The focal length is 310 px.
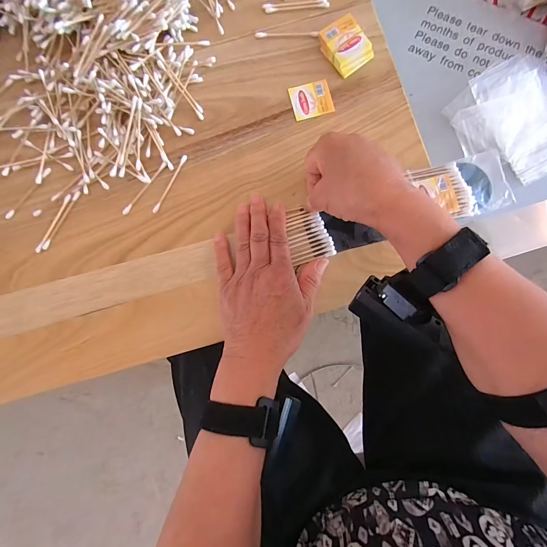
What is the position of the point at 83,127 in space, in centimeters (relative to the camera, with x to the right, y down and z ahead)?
(-20.8, -16.1, 35.1)

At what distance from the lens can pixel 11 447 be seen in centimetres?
87.9

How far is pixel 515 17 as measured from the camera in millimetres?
370

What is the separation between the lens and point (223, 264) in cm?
31.4

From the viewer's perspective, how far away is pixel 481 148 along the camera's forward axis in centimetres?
35.2

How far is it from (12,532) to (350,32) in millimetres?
1317

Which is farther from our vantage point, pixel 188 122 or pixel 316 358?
pixel 316 358

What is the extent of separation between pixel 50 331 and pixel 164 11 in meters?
0.357

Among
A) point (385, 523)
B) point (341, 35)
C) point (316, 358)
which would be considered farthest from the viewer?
point (316, 358)

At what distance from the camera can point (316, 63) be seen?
338mm

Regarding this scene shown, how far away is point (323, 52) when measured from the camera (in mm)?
334

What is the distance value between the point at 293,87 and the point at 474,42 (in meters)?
0.252

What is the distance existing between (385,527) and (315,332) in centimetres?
57.7

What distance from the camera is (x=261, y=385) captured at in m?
0.260

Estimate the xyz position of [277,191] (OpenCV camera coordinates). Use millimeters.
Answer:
(5, -88, 331)

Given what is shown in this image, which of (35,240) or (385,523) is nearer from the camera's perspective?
(385,523)

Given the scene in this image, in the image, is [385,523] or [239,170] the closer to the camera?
[385,523]

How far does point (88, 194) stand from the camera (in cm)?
34.7

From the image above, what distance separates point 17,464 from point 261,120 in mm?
1092

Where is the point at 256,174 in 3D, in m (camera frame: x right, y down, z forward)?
(-0.017, -0.108, 0.336)

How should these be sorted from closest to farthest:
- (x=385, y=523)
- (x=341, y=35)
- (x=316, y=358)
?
(x=385, y=523), (x=341, y=35), (x=316, y=358)

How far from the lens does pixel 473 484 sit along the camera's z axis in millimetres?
263

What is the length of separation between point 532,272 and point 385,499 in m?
0.817
